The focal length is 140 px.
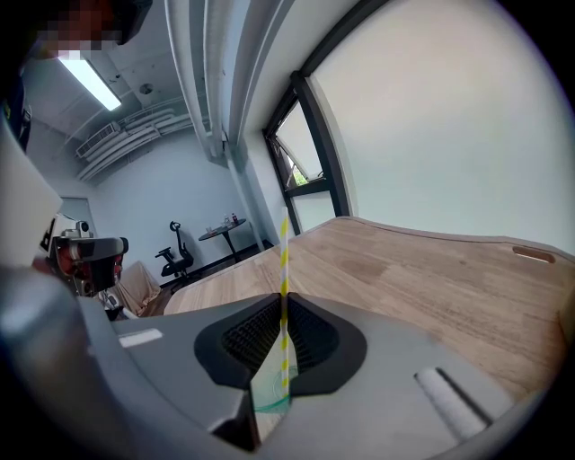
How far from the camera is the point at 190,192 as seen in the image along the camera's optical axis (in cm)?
210.7

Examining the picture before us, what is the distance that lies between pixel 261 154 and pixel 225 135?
2.815 ft

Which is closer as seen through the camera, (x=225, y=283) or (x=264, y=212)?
(x=225, y=283)

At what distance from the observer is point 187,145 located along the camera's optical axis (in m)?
1.94

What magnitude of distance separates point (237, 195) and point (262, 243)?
1.05m

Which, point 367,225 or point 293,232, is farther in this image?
point 293,232

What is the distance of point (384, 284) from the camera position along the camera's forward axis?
20.0cm

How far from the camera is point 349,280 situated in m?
0.24

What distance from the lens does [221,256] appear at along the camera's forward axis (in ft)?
8.18

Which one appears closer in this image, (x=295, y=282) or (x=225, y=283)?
(x=295, y=282)

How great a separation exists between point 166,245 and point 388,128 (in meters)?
3.31

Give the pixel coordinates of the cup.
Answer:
(268, 388)

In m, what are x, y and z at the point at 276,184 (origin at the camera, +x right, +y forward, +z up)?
(-0.148, 1.692, 0.552)

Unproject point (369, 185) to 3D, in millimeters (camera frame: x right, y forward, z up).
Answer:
(514, 759, 265)

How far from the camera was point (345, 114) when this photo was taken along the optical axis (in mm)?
661

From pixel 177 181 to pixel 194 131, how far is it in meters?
1.00

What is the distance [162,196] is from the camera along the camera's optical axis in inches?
75.18

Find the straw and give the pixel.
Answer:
(285,246)

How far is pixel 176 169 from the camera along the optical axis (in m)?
1.94
